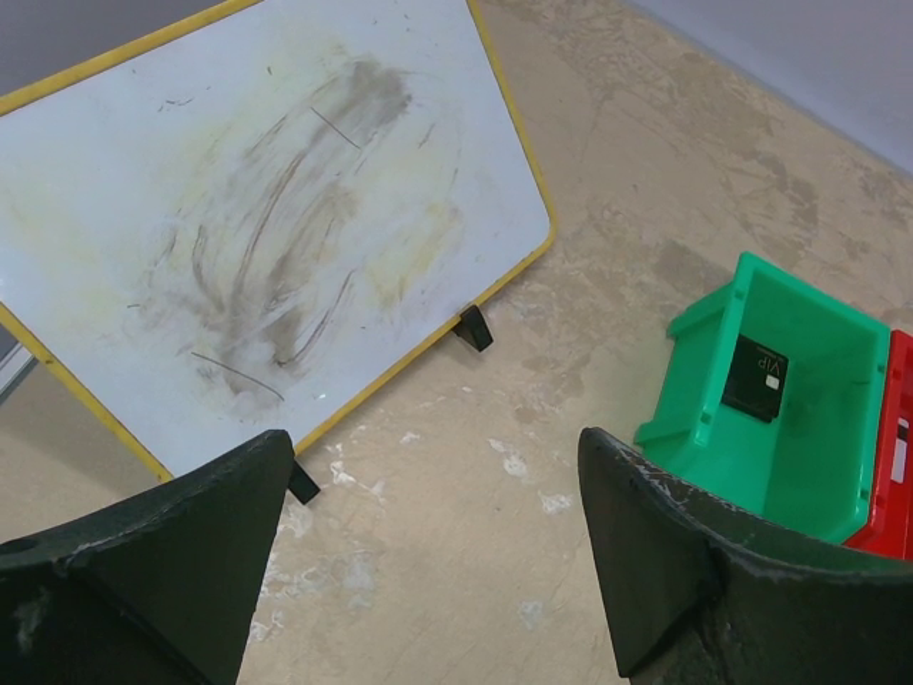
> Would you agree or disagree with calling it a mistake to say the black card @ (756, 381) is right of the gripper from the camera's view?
disagree
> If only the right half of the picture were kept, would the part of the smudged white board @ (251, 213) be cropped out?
yes
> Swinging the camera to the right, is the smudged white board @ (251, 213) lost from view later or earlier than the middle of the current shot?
earlier
